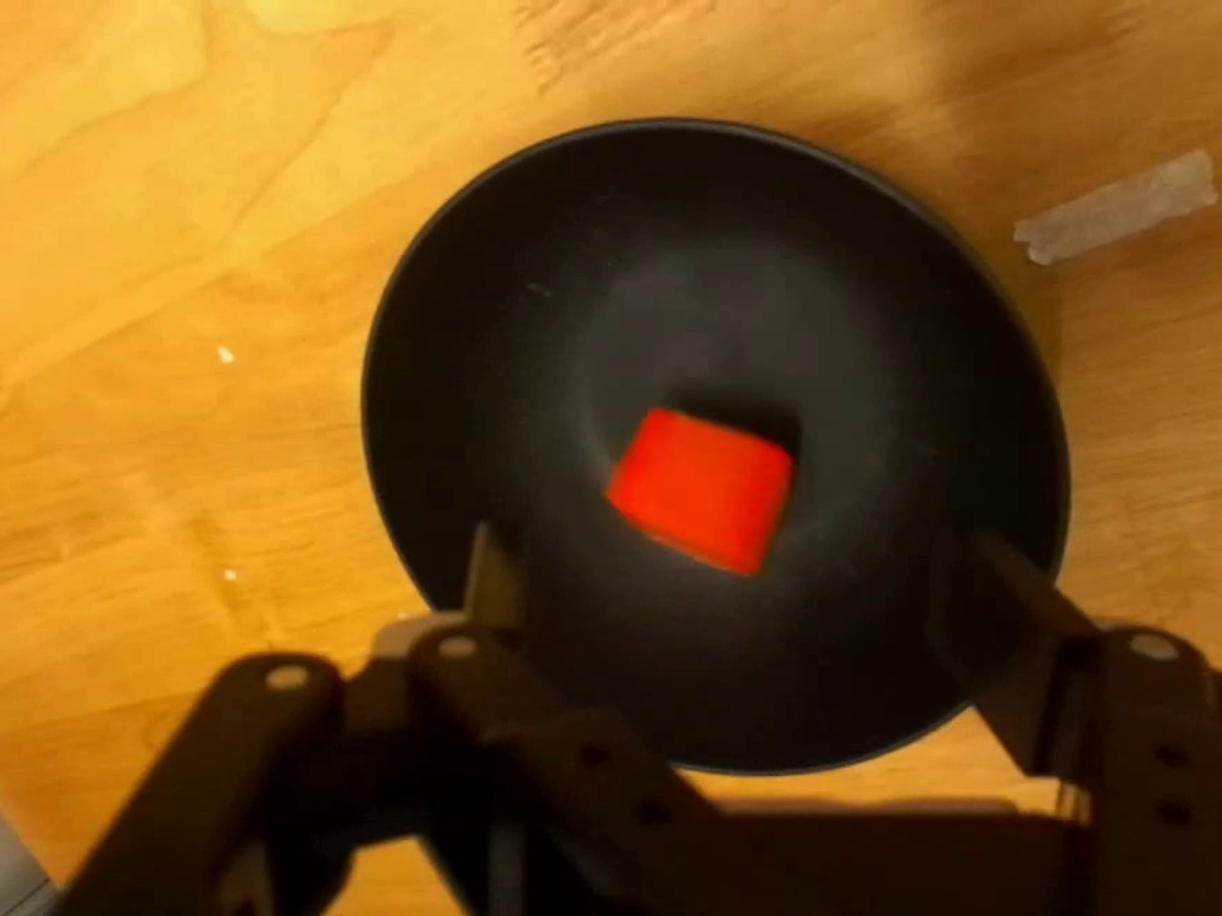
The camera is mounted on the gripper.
Next, the distance between the red-orange block near x=705, y=488 and the black bowl near x=845, y=319.
=> 6.4 cm
I'm curious how wide the red-orange block near x=705, y=488 is.
=> 4.3 cm
How far is the black bowl near x=845, y=319 from where the picture was taken?
=> 27.3 cm
I want to know how far the red-orange block near x=705, y=488 is from the camera.
=> 25.3 cm
